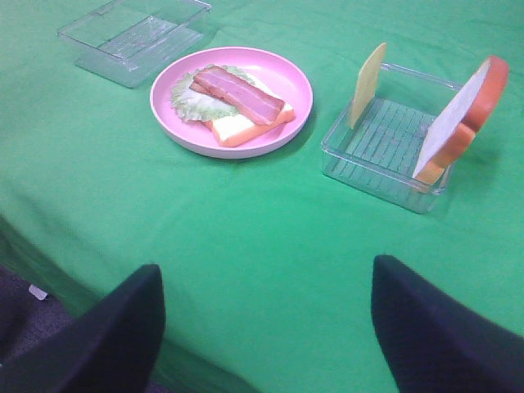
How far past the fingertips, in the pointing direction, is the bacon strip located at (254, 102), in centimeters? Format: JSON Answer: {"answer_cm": 40.2}
